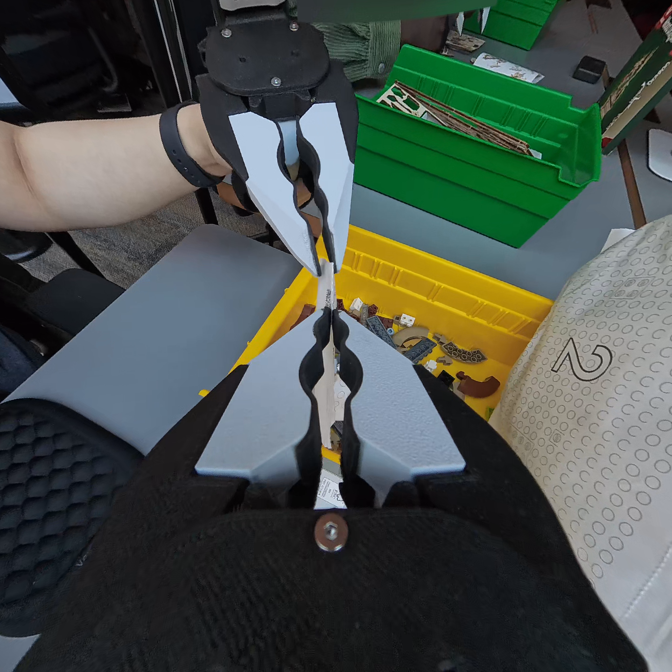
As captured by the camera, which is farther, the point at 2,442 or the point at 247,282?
the point at 247,282

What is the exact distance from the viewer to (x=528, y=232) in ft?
1.121

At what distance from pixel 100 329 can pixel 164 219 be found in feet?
4.545

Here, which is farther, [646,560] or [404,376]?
[646,560]

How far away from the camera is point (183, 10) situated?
31.7 cm

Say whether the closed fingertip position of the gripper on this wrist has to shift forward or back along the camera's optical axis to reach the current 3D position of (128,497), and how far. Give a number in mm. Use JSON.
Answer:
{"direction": "back", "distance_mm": 94}

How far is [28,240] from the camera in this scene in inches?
48.74

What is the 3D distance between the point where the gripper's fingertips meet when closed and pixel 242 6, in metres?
0.183

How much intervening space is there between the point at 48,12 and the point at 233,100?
1.773 m

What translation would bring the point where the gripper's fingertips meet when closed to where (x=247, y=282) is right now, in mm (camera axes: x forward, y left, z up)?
(218, 115, 58)

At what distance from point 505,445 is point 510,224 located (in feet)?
1.185

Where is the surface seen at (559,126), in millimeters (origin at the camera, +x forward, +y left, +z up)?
(398, -315, 296)

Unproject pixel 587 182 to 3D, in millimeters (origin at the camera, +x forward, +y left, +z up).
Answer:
(275, -246, 150)

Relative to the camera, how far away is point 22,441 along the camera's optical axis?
0.242 metres

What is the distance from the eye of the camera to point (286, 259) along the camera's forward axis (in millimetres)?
399

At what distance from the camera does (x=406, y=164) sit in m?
0.342

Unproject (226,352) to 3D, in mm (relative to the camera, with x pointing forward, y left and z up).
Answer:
(320, 124, -19)

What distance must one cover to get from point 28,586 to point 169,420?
132 mm

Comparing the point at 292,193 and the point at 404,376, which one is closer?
the point at 404,376

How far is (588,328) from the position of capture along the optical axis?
20.0 cm

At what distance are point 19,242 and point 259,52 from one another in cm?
172.8

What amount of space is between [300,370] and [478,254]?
0.345m

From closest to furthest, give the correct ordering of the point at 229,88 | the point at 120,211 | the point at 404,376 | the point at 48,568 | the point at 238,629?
1. the point at 238,629
2. the point at 404,376
3. the point at 229,88
4. the point at 48,568
5. the point at 120,211

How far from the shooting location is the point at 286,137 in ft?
0.624

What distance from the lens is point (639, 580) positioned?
0.127 m

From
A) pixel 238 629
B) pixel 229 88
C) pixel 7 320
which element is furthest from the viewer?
pixel 7 320

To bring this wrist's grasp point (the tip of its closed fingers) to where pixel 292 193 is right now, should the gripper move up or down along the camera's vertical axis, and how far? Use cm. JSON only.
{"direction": "up", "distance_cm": 6.6}
